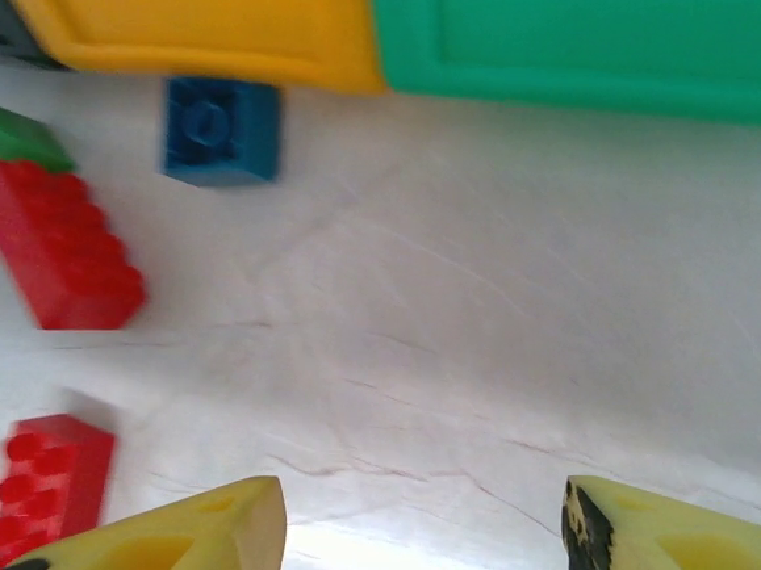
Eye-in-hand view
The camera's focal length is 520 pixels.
- Measured horizontally, which side edge of the photo is a shorter distance from the square blue four-stud lego at pixel (x=224, y=122): left or right?
= left
- To avoid crossing, the arm entering from the image's left edge should take which object, the small green brick at pixel (x=28, y=139) or the square blue four-stud lego at pixel (x=224, y=122)?
= the small green brick
- If the small green brick at pixel (x=28, y=139) were pushed to the left in the image, would it end up nearer the photo's centre?
= no
